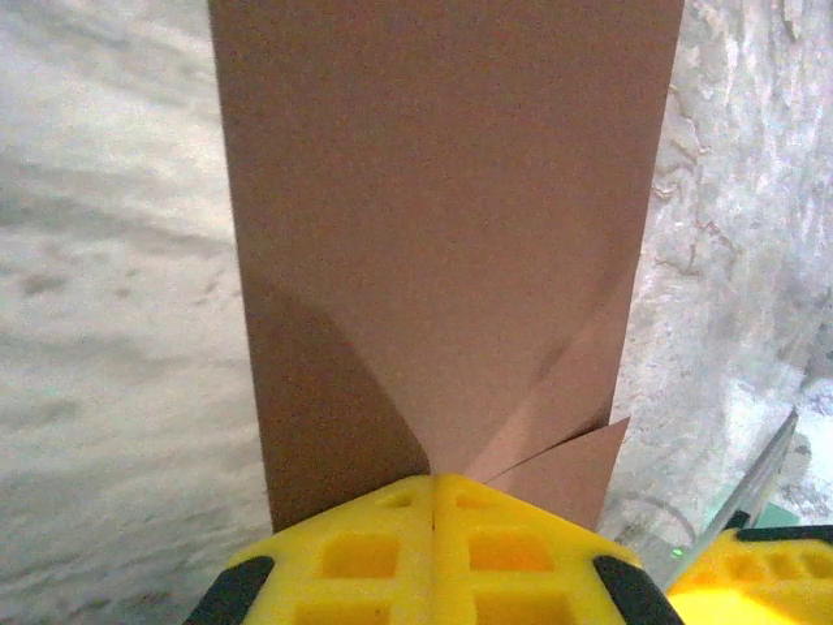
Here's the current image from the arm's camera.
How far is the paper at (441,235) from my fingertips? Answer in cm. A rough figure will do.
5 cm.
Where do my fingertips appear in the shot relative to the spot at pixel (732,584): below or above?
Above.
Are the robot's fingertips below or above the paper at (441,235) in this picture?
Below.
